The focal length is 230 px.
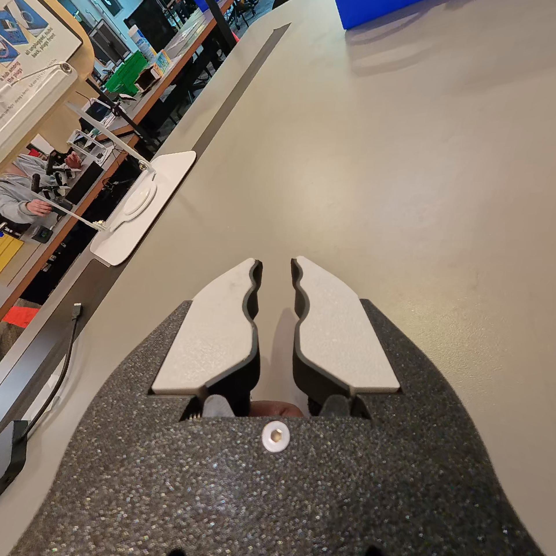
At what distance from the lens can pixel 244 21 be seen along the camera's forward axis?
4.113 meters

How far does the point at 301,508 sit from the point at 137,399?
4.6 centimetres

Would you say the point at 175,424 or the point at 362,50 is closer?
the point at 175,424

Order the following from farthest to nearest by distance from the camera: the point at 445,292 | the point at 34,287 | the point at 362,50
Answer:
the point at 34,287, the point at 362,50, the point at 445,292

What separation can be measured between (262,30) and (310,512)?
762mm

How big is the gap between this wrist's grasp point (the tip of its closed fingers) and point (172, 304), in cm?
15.6

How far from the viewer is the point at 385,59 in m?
0.258

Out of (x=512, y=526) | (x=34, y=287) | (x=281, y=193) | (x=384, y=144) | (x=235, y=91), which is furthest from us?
(x=34, y=287)

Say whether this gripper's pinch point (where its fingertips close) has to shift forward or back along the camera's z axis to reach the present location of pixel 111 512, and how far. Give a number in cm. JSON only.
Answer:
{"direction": "back", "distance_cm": 10.4}

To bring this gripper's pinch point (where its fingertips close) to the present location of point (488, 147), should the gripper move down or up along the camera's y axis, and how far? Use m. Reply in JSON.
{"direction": "up", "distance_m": 0.079}

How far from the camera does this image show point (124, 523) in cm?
3.9

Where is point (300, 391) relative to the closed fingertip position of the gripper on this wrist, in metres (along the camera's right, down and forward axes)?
(0.015, 0.082, 0.004)

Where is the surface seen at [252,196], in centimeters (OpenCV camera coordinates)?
(-2.8, -9.3, 26.4)

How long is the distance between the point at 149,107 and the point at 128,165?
0.362 meters

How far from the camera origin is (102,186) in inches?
50.39

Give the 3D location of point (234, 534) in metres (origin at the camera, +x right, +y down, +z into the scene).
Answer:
(-0.007, 0.042, 0.038)

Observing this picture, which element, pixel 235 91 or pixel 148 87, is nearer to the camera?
pixel 235 91

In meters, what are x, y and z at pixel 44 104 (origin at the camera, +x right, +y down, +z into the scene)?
(-0.313, -0.232, 0.313)

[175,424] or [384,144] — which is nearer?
[175,424]

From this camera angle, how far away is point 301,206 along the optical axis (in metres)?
0.219

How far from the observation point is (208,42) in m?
1.628

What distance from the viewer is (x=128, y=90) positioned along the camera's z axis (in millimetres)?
1609

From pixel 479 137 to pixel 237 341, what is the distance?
215 millimetres

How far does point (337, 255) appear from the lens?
0.178 m

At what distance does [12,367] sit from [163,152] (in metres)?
0.452

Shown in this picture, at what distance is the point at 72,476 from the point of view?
0.155ft

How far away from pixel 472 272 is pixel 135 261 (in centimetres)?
36.8
